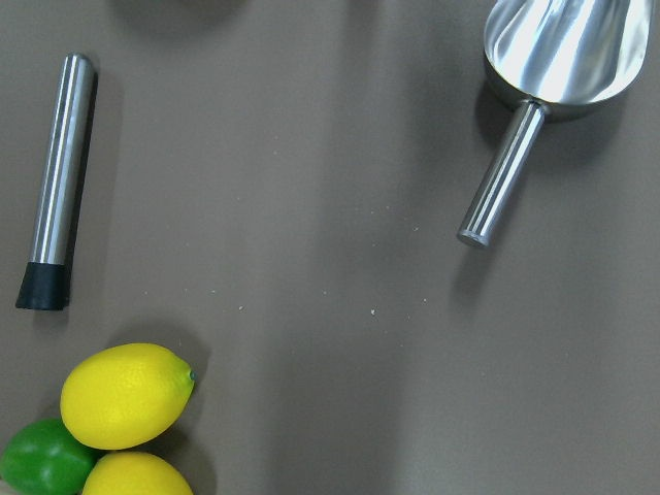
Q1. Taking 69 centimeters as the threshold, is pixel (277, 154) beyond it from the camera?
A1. no

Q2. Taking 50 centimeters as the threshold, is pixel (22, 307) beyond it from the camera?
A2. no

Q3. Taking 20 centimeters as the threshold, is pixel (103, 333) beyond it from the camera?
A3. yes

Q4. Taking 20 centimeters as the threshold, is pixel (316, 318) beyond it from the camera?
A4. yes

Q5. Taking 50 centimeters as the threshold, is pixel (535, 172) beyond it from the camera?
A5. no

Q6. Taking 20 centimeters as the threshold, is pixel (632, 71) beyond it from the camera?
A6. yes

